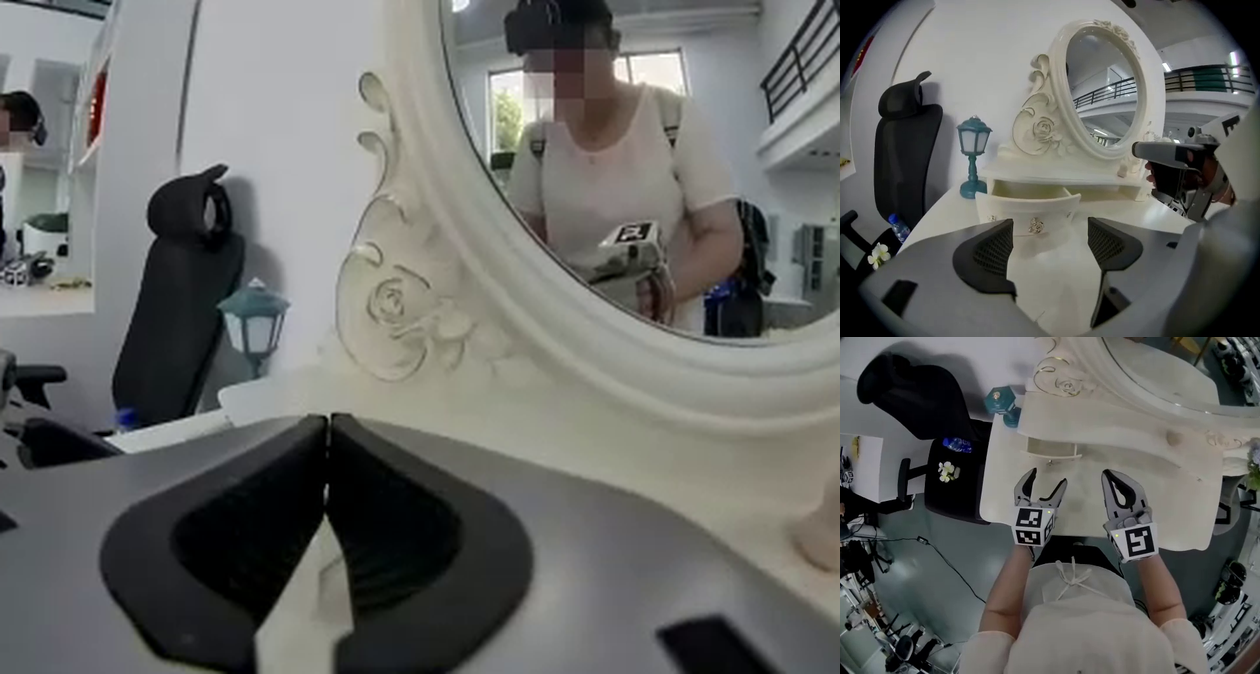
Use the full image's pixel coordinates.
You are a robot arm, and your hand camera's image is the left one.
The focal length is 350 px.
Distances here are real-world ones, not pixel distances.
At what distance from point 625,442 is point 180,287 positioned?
2.403ft

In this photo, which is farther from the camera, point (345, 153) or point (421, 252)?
point (345, 153)

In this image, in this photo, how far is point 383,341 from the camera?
1.129ft

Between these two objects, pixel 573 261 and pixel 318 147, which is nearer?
pixel 573 261

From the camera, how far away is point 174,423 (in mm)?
385

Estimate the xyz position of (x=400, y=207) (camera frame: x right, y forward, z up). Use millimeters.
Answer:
(-15, 301, 113)

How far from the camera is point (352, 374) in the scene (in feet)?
1.228

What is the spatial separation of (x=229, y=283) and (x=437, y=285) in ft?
1.274

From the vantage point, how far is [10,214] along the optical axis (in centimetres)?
150.0

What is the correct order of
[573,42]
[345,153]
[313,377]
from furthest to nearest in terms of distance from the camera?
[345,153] > [313,377] > [573,42]

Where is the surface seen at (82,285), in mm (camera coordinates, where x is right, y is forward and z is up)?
(-1240, 951, 120)

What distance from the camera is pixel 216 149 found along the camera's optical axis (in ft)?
2.220

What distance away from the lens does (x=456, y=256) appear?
291 millimetres

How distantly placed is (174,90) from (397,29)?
0.998m

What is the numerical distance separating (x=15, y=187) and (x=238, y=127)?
2895 millimetres

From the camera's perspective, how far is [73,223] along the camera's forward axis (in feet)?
3.580

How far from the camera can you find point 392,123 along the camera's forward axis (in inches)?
11.43

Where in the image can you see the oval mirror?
(674,48)
